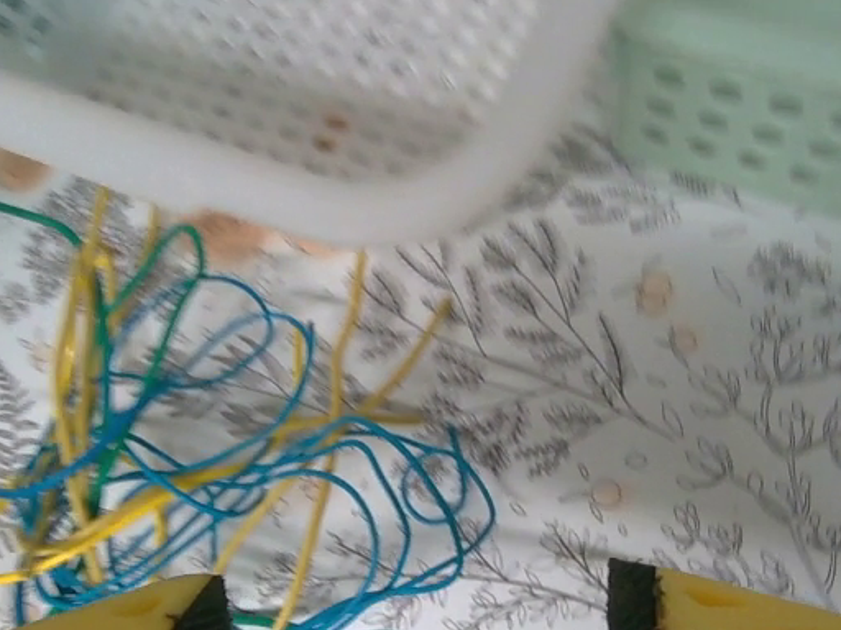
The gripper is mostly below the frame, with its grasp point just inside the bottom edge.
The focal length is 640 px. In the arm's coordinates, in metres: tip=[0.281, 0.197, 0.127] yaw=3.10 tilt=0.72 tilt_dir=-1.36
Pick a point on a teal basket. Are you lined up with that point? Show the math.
Teal basket: pixel (777, 79)
Where the gripper would land if lowered vertically: (498, 559)
Gap right in the picture ≈ 0.073 m
Gap up in the picture ≈ 0.103 m
Picture right, in the arm's axes = (cos(yaw), sin(yaw)) = (cos(3.10), sin(3.10)) = (-0.999, 0.042)
Picture up, in the arm's axes = (-sin(yaw), cos(yaw)) = (-0.042, -0.999)
Move = gap right × picture right + gap up × picture up = 0.073 × (-0.999, 0.042) + 0.103 × (-0.042, -0.999) = (-0.077, -0.100) m
Target = tip + move = (0.281, 0.197) + (-0.077, -0.100) = (0.204, 0.097) m
Length of the move = √((-0.077)² + (-0.100)²) = 0.126 m
Lined up (within 0.02 m)? 0.126 ≥ 0.02, so no
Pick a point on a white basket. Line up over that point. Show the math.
White basket: pixel (353, 104)
Where the gripper would land if lowered vertically: (498, 559)
Gap right in the picture ≈ -0.046 m
Gap up in the picture ≈ 0.166 m
Picture right, in the arm's axes = (cos(yaw), sin(yaw)) = (cos(3.10), sin(3.10)) = (-0.999, 0.042)
Picture up, in the arm's axes = (-sin(yaw), cos(yaw)) = (-0.042, -0.999)
Move = gap right × picture right + gap up × picture up = -0.046 × (-0.999, 0.042) + 0.166 × (-0.042, -0.999) = (0.039, -0.168) m
Target = tip + move = (0.281, 0.197) + (0.039, -0.168) = (0.320, 0.029) m
Length of the move = √(0.039² + (-0.168)²) = 0.172 m
Already lined up (within 0.02 m)? 0.172 ≥ 0.02, so no
